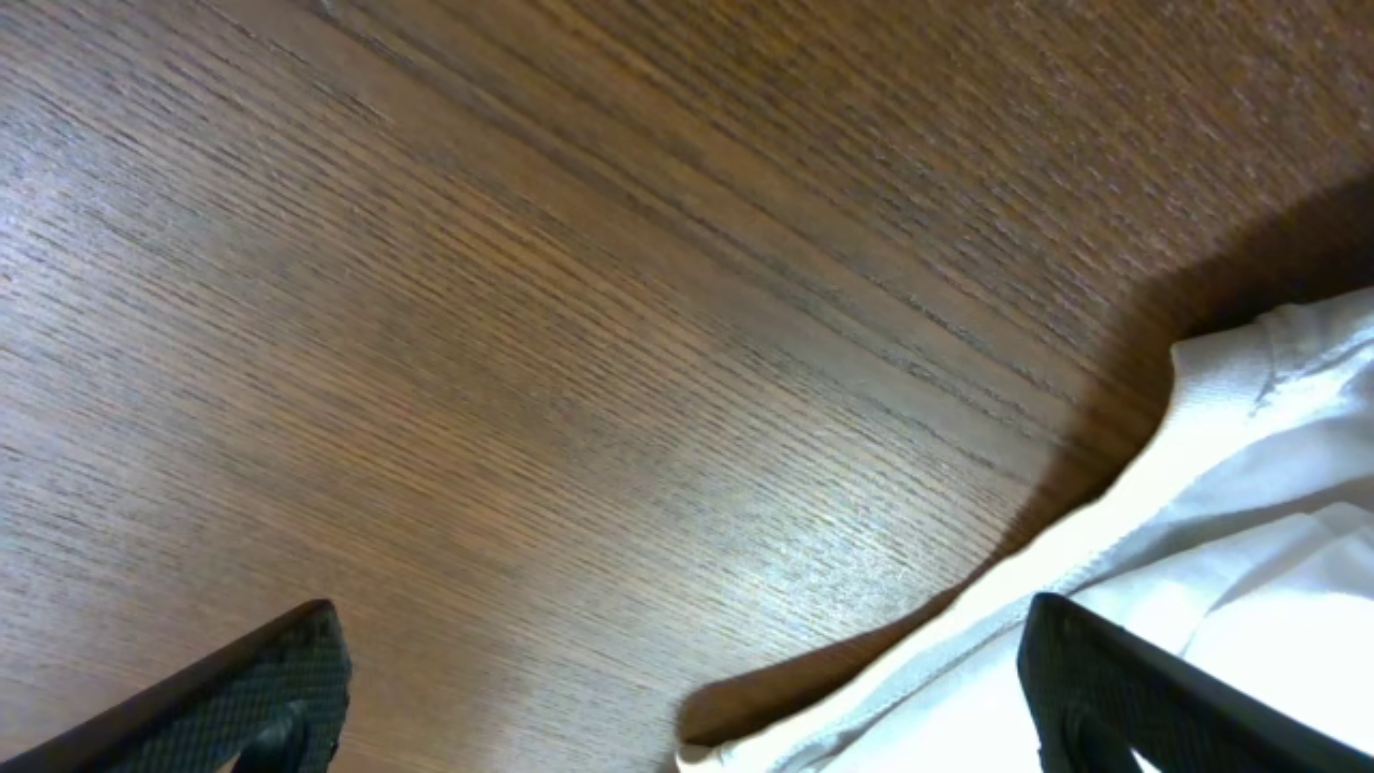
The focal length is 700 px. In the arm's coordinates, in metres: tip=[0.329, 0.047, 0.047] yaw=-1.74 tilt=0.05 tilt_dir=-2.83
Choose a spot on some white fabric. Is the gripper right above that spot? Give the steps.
White fabric: pixel (1218, 555)
Spot straight below the gripper: (680, 415)
Gap right in the image ≈ 0.122 m
Gap up in the image ≈ -0.032 m
Image right, in the arm's axes = (cos(yaw), sin(yaw)) = (cos(-1.74), sin(-1.74)) = (-0.168, -0.986)
Image up, in the arm's axes = (-sin(yaw), cos(yaw)) = (0.986, -0.168)
Move = gap right · image right + gap up · image up = 0.122 · (-0.168, -0.986) + (-0.032) · (0.986, -0.168) = (-0.052, -0.115) m
Target = tip + move = (0.329, 0.047) + (-0.052, -0.115) = (0.277, -0.068) m
Length of the move = √((-0.052)² + (-0.115)²) = 0.126 m
Lined up (within 0.02 m)? 0.126 ≥ 0.02, so no
